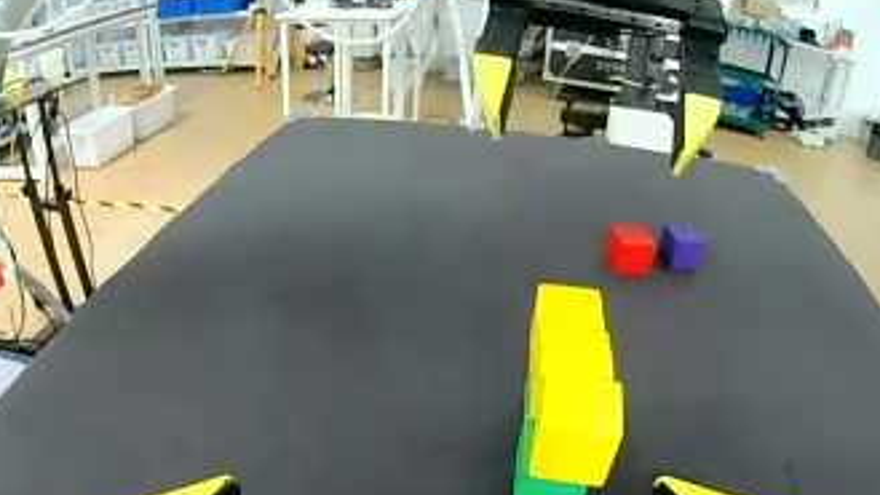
Query: Looking through the camera, how would the red cube at [629, 247] have to move, left/right, up/down and forward/back, to end up at the yellow cube at [576, 434]? I need it in inches.
Result: 3.6 inches left, 3.3 inches down, 9.6 inches back
Query: To end up at the yellow cube at [576, 434], does the small purple cube at [683, 247] have to move farther from the camera or closer to it?
Result: closer
Query: which way must the small purple cube at [683, 247] travel sideways to end up centred in the photo?
Result: left
